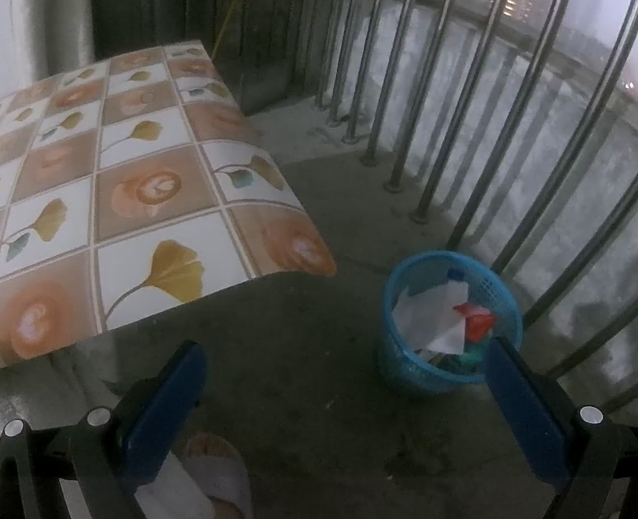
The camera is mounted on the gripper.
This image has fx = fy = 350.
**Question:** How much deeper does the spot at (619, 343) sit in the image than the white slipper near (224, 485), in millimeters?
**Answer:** 101 mm behind.

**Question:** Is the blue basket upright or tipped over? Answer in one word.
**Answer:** Upright

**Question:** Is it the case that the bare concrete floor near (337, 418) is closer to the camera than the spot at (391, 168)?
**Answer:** Yes

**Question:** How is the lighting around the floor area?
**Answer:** Dim and shadowy

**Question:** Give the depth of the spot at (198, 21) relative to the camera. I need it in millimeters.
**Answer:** The camera is 1172 mm from the spot at (198, 21).

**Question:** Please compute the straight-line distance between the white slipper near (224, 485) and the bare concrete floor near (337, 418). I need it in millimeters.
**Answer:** Close to 232 mm.

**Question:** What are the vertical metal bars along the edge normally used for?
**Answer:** They act as a safety barrier that keeps people from falling or passing through.

